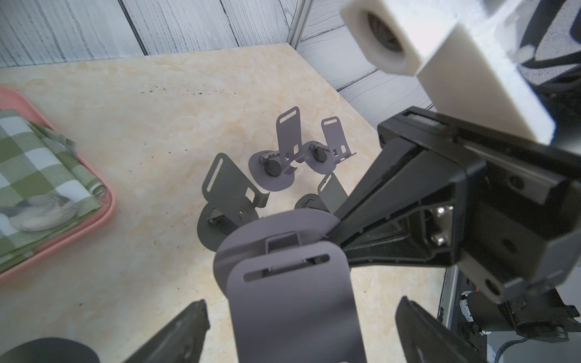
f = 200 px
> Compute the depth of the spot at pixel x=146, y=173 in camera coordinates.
27.6 cm
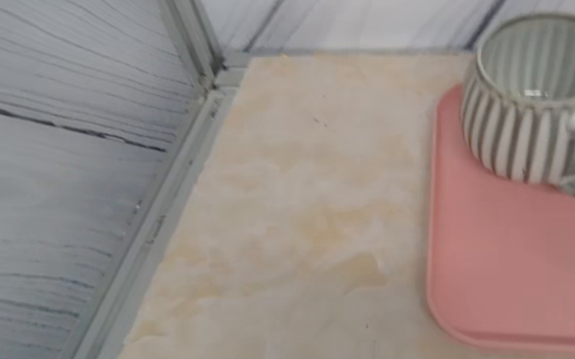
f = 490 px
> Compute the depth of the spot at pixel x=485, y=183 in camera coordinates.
33.6 cm
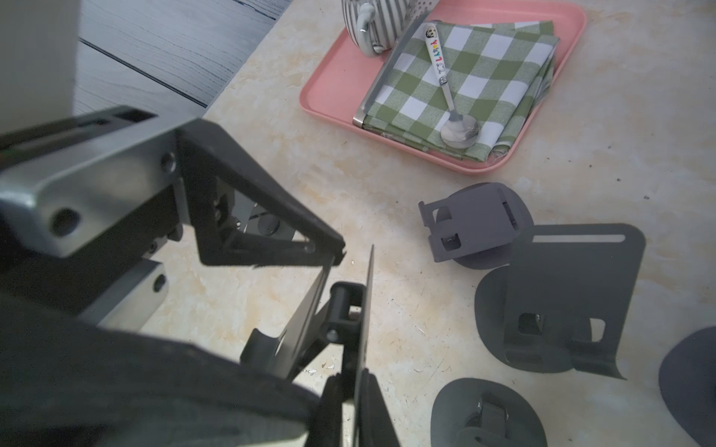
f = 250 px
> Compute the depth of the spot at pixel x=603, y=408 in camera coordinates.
18.1 cm
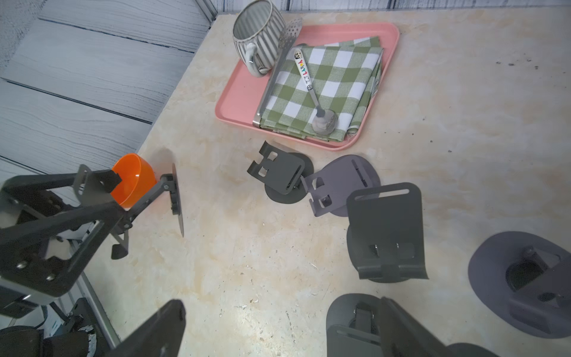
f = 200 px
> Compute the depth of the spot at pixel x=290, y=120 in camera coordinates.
33.5 cm
